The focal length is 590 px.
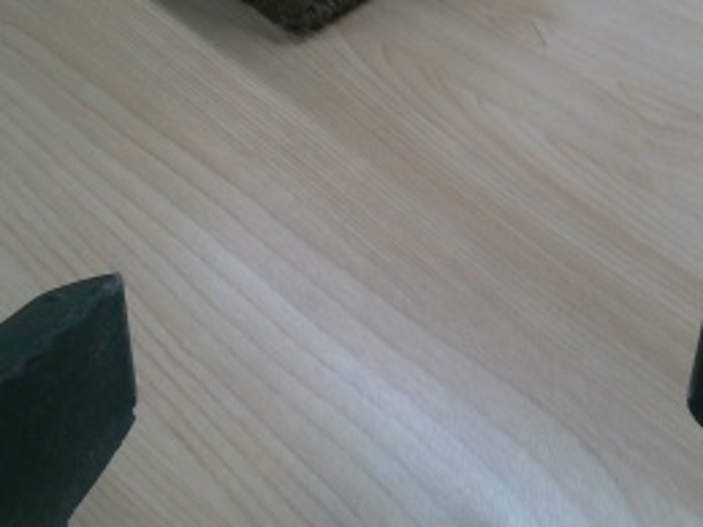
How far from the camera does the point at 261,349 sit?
190mm

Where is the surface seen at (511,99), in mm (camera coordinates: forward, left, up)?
(251, -68, 70)

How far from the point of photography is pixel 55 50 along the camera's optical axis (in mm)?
277

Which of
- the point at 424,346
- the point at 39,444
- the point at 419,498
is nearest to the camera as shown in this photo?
the point at 39,444

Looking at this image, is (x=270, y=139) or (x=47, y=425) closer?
(x=47, y=425)

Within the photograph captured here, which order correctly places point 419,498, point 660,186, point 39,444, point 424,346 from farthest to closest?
point 660,186 > point 424,346 > point 419,498 > point 39,444

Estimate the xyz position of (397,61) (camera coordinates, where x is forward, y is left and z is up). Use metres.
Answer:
(0.266, -0.021, 0.092)

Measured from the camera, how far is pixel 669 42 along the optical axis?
0.887 ft

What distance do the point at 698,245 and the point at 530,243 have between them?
59 mm

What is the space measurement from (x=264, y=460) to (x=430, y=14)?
0.220 meters

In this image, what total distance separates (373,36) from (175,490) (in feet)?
0.694

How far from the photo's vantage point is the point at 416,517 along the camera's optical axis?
16.1 centimetres

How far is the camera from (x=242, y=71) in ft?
0.869

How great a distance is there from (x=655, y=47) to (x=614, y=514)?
0.692ft

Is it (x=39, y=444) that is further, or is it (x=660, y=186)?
(x=660, y=186)

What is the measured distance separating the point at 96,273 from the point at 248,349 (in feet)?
0.210

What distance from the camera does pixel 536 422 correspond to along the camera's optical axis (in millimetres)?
175

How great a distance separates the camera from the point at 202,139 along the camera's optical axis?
9.54 inches

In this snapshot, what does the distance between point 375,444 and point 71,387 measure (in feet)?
0.375

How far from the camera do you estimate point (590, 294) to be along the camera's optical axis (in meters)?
0.198

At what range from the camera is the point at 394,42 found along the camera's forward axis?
0.898 feet

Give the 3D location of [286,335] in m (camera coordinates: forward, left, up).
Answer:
(0.193, 0.021, -0.023)

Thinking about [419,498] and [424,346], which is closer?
[419,498]
